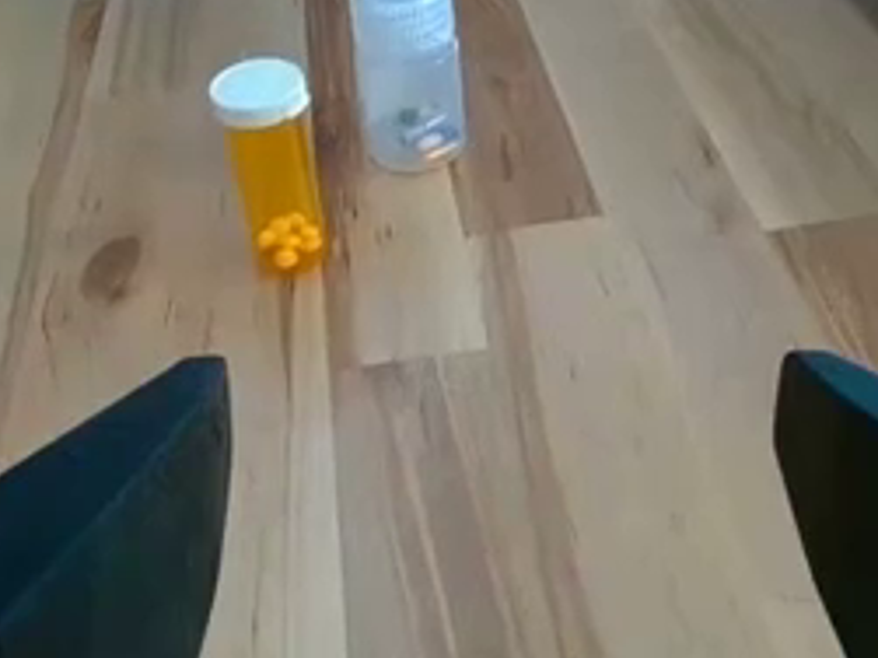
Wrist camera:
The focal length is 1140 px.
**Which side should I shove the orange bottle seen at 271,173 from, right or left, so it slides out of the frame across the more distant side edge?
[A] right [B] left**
[B] left

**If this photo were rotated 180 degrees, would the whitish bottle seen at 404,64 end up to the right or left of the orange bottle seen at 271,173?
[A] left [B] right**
[A] left

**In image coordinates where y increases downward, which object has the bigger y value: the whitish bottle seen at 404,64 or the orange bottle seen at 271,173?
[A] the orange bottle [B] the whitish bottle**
[A] the orange bottle

